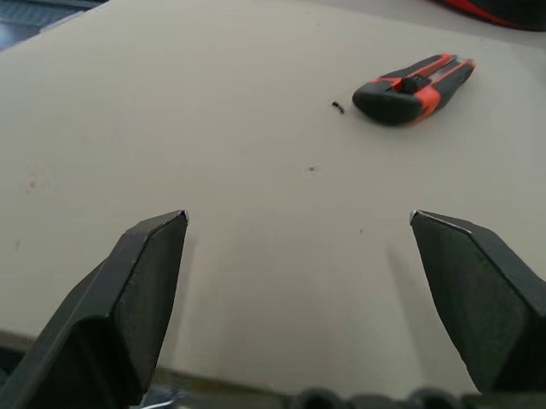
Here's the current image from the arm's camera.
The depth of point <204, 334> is 3.8 in.
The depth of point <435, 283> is 3.5 in.
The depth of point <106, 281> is 2.5 in.
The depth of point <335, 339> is 3.9 in.
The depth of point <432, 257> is 3.5 in.
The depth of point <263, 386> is 3.5 in.
